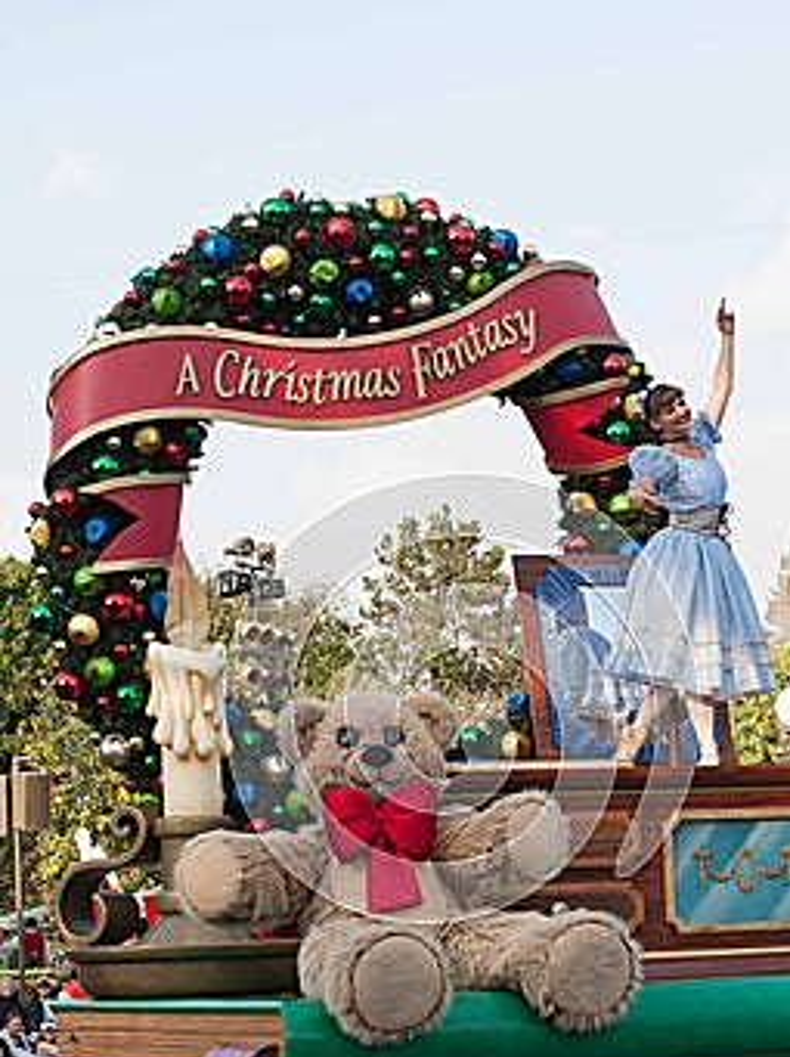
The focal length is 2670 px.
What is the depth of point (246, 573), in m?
7.906
